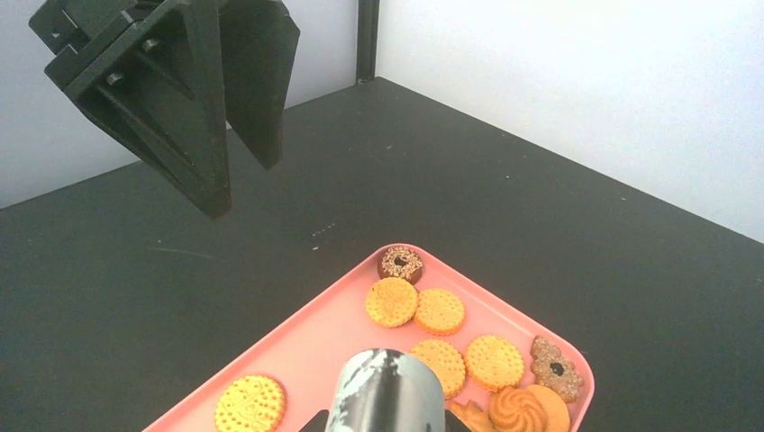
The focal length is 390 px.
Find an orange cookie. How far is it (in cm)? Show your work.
Position in the image: (439, 317)
Opposite edges: (417, 307), (463, 317)
Apparent span = √((463 - 417)² + (317 - 307)²) = 47 px
Real span ≈ 4.2 cm
Distance = focal length · real span / apparent span = 390 · 4.2 / 47 = 34.9 cm
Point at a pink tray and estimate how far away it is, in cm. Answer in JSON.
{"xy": [304, 351], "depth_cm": 32.1}
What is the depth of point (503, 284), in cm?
39.2
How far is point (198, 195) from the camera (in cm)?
17.6
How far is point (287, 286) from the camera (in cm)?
37.4
